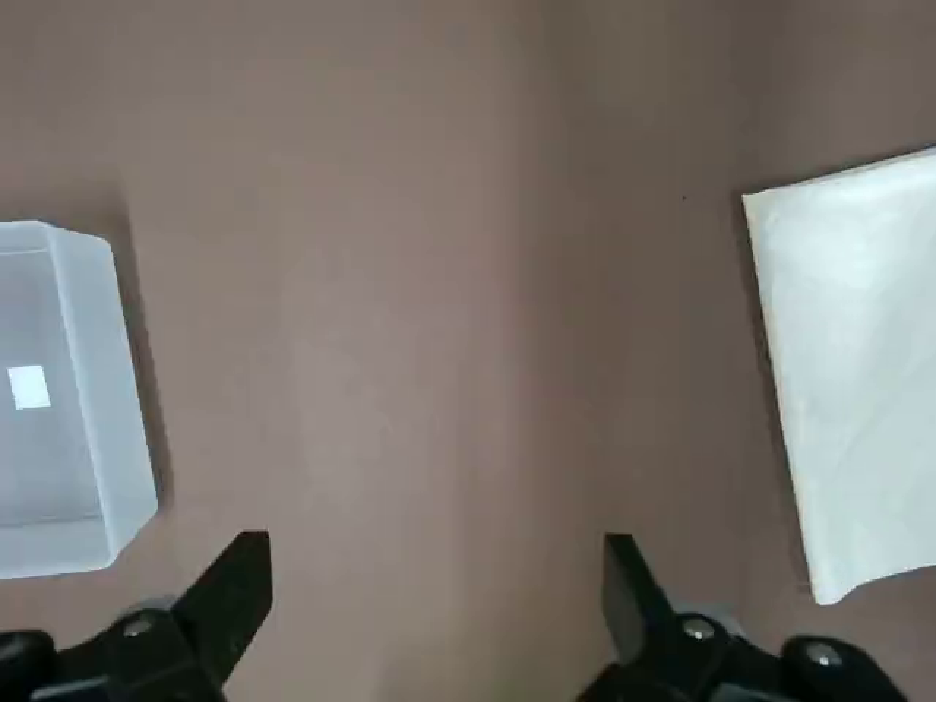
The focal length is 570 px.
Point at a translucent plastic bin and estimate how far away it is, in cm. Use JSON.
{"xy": [76, 474], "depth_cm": 61.4}
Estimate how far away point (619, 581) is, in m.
0.121
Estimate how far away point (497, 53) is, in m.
0.565
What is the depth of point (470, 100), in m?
0.571
